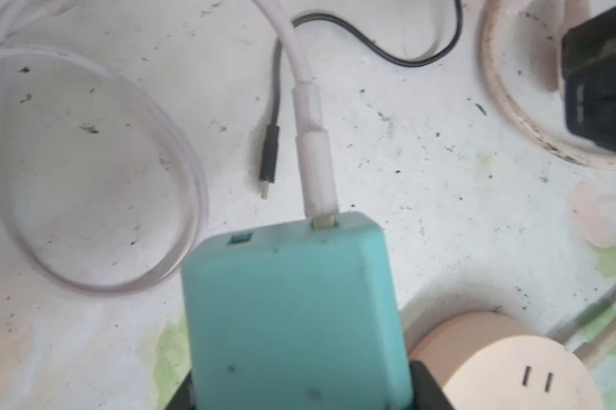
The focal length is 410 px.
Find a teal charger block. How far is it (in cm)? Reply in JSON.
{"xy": [301, 382], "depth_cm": 7.4}
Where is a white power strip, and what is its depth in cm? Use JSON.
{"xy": [519, 387], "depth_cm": 17.7}
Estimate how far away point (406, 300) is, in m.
0.195
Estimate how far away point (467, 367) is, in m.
0.170
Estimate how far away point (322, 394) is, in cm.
7.4
